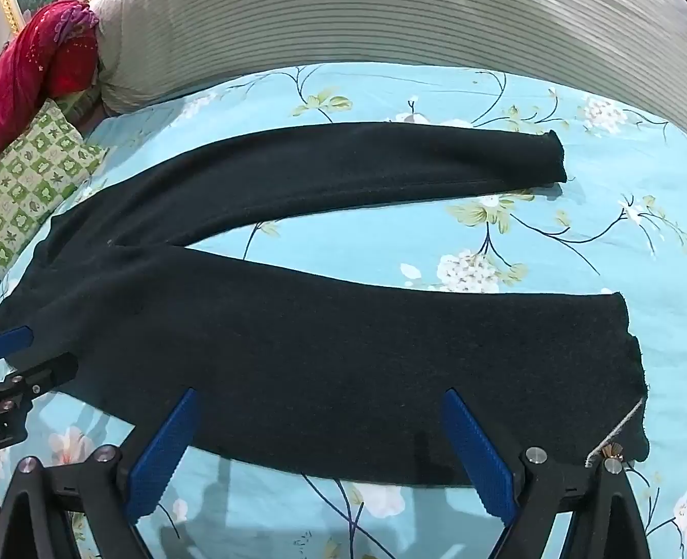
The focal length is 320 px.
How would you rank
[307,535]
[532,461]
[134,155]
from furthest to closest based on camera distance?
[134,155] > [307,535] > [532,461]

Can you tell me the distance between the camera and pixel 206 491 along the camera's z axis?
0.12 meters

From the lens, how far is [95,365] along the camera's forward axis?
6.28 inches

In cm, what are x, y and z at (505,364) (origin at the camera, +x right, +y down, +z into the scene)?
(8.0, 4.0, 13.6)

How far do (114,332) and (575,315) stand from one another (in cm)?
28.7

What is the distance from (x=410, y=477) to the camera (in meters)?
0.12

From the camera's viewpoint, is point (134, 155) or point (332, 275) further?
point (134, 155)

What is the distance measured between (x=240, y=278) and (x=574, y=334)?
0.20 meters

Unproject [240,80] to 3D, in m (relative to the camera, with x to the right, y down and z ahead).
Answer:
(-0.124, -0.255, 0.325)

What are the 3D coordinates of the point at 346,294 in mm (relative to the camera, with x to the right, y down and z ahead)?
(1, 8, 167)

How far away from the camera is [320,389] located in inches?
5.59

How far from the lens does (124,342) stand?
0.540 ft

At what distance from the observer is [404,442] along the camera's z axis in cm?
12.5

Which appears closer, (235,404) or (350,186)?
(235,404)

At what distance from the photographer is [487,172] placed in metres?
0.20

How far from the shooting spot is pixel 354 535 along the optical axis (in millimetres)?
104

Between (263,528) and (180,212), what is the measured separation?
0.723 feet

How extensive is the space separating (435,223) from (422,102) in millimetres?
144

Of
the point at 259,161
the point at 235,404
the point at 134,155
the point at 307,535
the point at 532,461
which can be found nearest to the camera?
the point at 532,461

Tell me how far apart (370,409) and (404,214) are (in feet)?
0.40

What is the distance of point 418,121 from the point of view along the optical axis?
0.24m

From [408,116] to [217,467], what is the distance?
28.9 centimetres

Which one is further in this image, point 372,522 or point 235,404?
point 235,404
